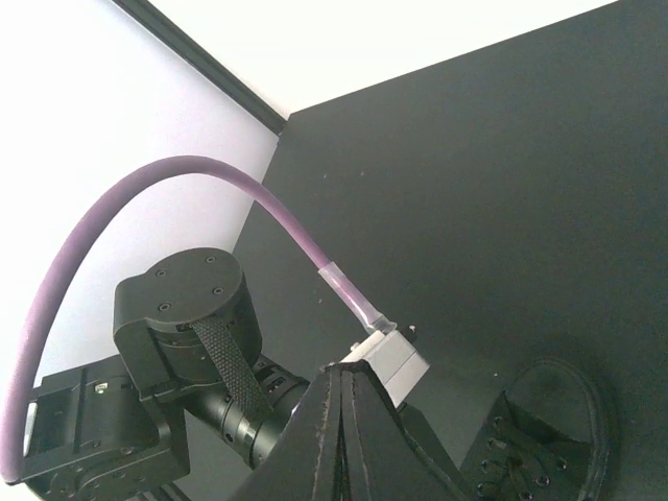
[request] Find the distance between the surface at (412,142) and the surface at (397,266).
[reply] approx 0.191m
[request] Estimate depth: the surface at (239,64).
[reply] That's 0.785m.
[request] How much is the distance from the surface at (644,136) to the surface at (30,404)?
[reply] Around 0.521m.
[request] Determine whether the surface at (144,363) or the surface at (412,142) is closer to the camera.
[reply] The surface at (144,363) is the nearer one.
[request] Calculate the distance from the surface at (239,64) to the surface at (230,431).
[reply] It's about 0.732m.
